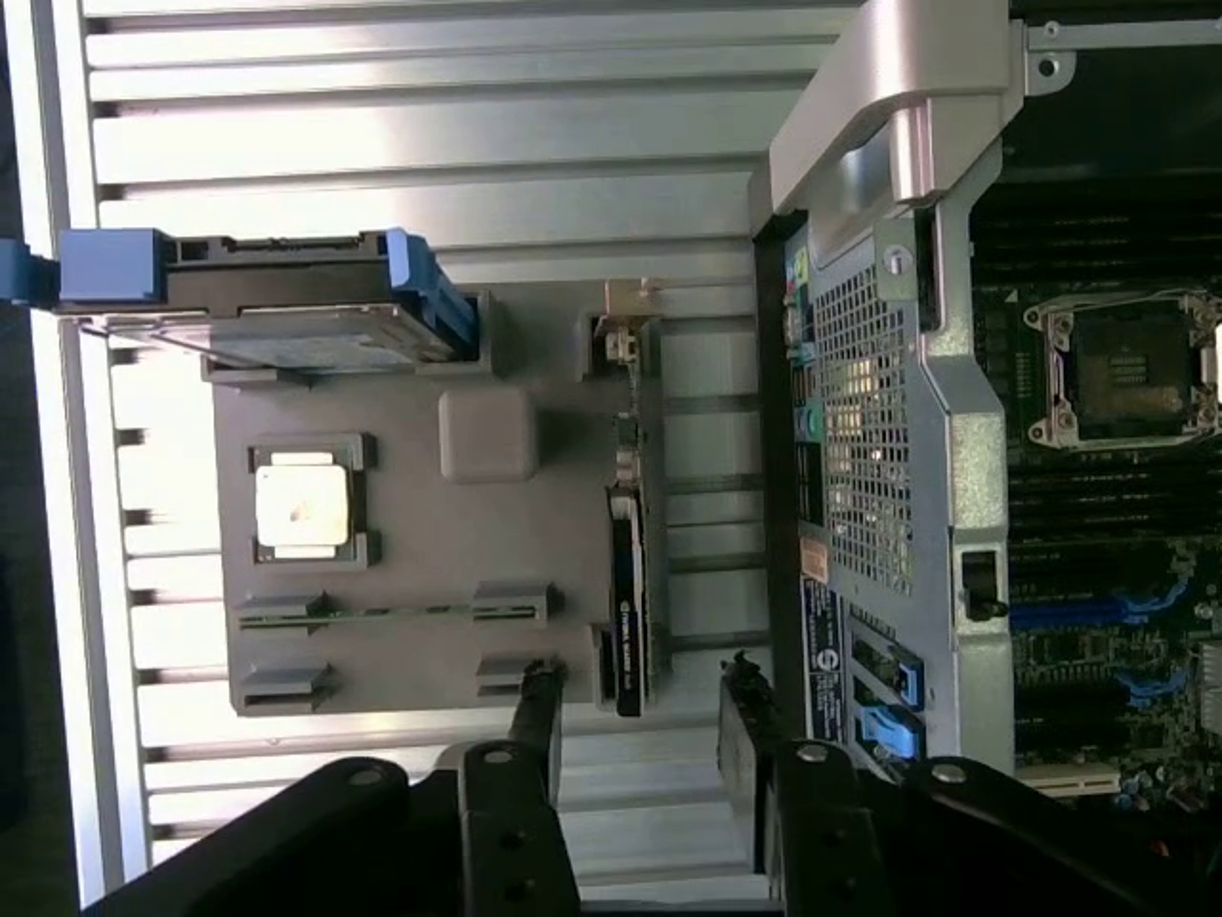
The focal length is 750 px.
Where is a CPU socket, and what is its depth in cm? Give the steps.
Pixel: (1131, 358)
Opposite edges: (1122, 292), (1127, 447)
Apparent size = √((1127 − 1122)² + (447 − 292)²) = 155 px
Physical size ≈ 7.5 cm
Distance = focal length × physical size ÷ apparent size = 750 × 7.5 ÷ 155 = 36.3 cm
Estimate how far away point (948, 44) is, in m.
0.204
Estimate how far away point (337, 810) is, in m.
0.088
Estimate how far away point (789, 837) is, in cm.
8.4
